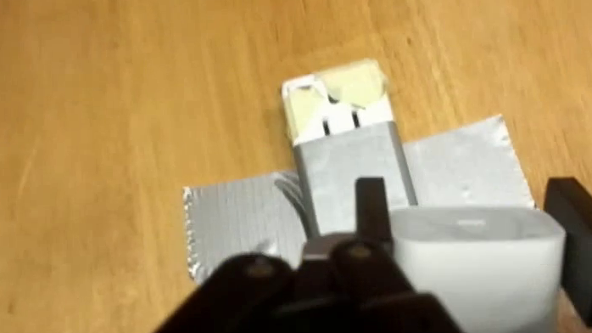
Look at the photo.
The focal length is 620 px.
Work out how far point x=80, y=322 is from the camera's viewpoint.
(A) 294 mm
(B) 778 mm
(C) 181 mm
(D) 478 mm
A

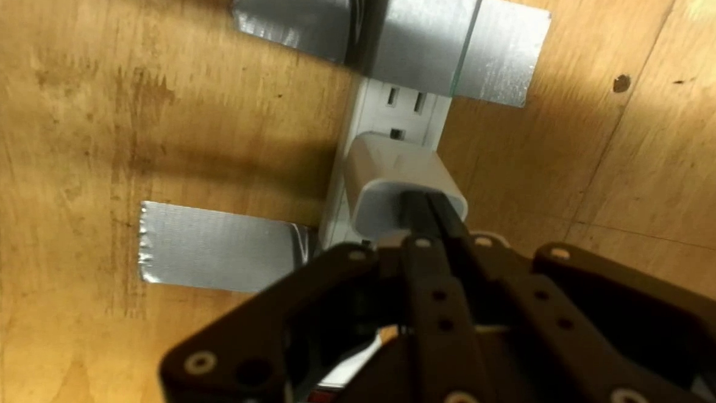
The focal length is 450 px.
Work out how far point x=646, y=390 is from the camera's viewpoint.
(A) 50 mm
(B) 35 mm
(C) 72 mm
C

